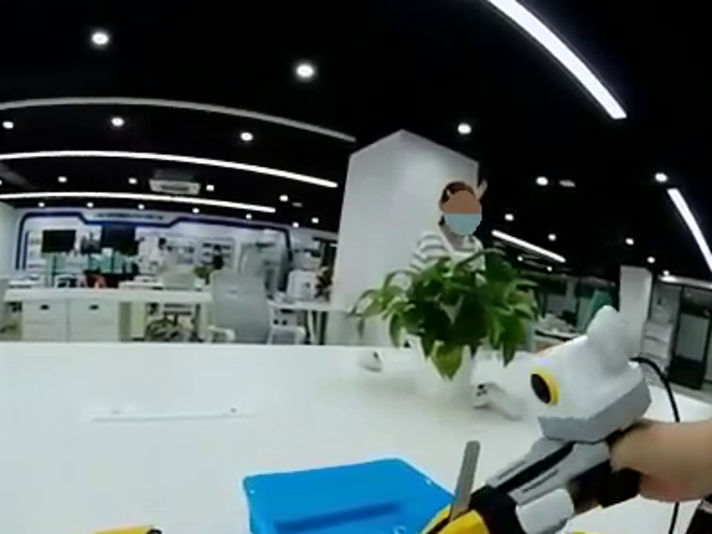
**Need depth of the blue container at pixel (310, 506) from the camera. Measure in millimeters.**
293 mm

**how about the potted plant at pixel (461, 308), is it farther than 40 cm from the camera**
yes

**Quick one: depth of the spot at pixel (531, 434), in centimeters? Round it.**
59 cm

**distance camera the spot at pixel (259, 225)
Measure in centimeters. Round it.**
520 cm

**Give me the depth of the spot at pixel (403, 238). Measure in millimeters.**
3294 mm

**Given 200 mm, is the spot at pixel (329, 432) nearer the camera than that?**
no

